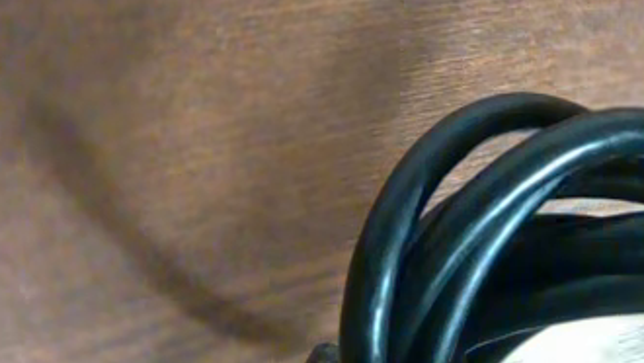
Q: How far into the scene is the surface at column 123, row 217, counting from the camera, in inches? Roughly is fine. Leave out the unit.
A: 7
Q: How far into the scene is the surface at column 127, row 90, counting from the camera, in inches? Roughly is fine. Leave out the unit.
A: 7
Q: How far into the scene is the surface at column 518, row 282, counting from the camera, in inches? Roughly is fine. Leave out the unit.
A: 3
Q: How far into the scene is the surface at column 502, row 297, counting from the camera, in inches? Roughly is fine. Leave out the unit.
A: 3
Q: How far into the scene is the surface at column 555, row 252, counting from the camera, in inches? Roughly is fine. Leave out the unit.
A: 3
